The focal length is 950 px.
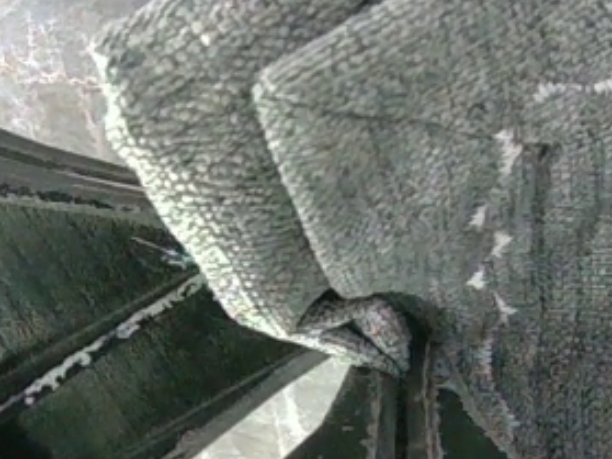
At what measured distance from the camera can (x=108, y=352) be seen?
153 mm

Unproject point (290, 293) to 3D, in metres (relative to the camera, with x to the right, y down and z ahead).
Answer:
(-0.002, 0.008, 0.118)

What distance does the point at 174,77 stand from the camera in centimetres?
10.6

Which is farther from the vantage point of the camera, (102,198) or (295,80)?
(102,198)

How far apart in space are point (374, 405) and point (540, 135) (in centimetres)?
4.0

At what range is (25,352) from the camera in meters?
0.15

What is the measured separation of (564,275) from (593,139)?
20 millimetres

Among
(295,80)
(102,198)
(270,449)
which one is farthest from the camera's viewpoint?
(270,449)

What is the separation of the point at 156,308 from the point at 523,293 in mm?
58

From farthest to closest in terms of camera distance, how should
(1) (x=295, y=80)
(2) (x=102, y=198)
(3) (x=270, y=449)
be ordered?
(3) (x=270, y=449), (2) (x=102, y=198), (1) (x=295, y=80)

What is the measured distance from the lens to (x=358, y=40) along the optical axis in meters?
0.11

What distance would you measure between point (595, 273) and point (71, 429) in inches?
3.40

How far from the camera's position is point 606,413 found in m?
0.13

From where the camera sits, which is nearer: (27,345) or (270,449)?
(27,345)

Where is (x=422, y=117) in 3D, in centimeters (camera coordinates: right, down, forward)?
(1.4, -1.3, 11.2)

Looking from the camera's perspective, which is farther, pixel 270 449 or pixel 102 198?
pixel 270 449

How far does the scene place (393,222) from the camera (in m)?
0.12

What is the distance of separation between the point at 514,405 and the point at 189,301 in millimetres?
55

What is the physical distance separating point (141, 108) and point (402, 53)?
0.03m

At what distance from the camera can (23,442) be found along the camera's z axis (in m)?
0.15

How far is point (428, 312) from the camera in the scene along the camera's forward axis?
12.5cm

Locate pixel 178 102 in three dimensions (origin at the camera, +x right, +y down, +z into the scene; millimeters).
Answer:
(-14, -14, 107)

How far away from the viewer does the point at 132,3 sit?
0.22 metres
